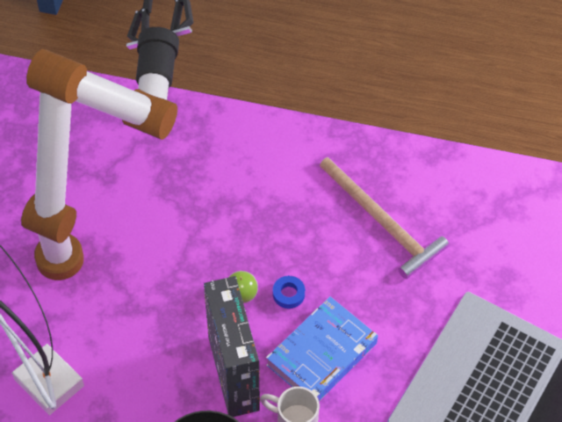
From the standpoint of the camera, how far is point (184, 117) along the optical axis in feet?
8.87

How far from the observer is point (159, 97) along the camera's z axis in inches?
91.80

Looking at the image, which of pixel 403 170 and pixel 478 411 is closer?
pixel 478 411

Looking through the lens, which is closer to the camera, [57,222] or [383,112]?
[57,222]

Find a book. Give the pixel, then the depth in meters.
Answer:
(322, 349), 2.383 meters

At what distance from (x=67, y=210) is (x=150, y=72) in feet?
0.95

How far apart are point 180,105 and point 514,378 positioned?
89.0 cm

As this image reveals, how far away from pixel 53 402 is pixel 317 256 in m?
0.59

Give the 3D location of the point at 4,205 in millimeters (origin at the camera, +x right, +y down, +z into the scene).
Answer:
(-546, -11, 2584)

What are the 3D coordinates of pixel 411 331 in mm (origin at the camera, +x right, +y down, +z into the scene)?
(244, 225, 2441)

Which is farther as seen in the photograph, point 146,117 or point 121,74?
point 121,74

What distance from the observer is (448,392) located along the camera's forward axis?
2.36 metres

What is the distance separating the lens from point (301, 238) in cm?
254.8

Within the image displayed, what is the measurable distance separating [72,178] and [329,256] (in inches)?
21.36

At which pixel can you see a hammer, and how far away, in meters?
[387,222], 2.540 meters

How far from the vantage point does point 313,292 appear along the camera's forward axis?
2.48 meters

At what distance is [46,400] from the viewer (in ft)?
7.32

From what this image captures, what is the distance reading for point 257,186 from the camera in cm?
261.2

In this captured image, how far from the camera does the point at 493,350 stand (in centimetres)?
240.7
